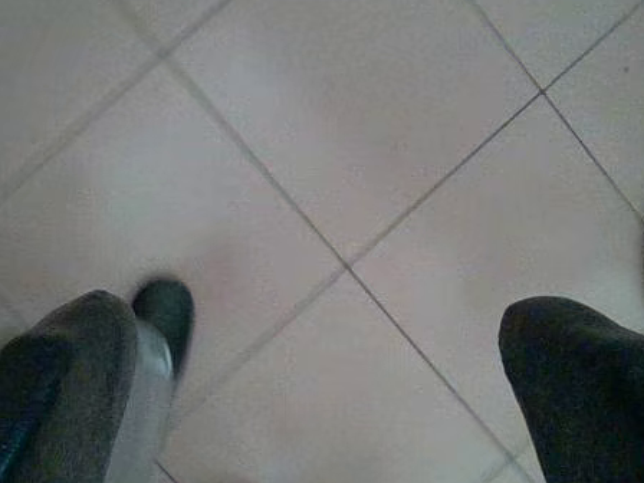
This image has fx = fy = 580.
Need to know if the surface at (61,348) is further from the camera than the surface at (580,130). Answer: no
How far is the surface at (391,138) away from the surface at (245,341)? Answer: Close to 28.0 cm.
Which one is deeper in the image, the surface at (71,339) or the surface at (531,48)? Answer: The more distant is the surface at (531,48).
